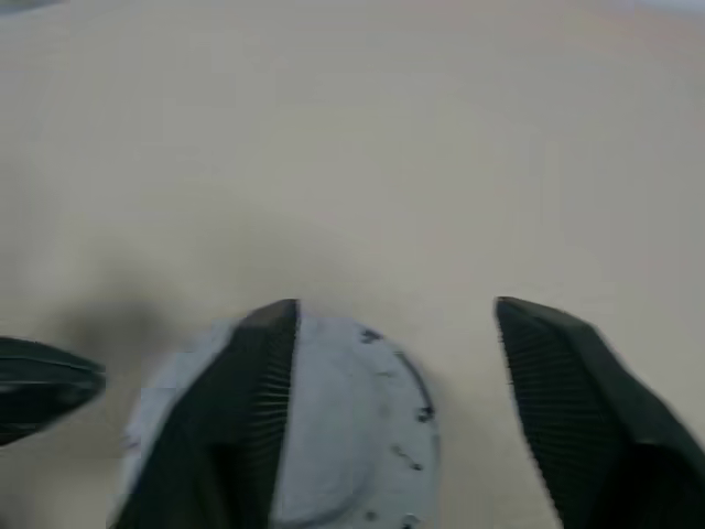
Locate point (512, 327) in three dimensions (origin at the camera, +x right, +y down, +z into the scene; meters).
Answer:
(0.035, 0.013, 0.092)

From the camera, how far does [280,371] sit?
0.259ft

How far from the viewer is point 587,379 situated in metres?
0.066

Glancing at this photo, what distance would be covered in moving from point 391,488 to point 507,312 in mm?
75

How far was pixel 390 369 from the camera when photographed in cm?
15.8

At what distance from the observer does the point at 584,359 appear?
68 millimetres

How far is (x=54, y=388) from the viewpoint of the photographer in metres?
0.138

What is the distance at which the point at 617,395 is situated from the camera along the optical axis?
0.063 m

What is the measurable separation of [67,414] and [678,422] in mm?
167

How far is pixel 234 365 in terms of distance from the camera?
6.9 cm

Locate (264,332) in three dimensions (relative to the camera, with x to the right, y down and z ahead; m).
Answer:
(-0.015, 0.012, 0.078)

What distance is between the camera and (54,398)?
139 mm

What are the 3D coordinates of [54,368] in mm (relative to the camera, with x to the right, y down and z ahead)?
(-95, 34, 140)

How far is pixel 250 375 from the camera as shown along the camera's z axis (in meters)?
0.067

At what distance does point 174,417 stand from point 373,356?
0.351ft
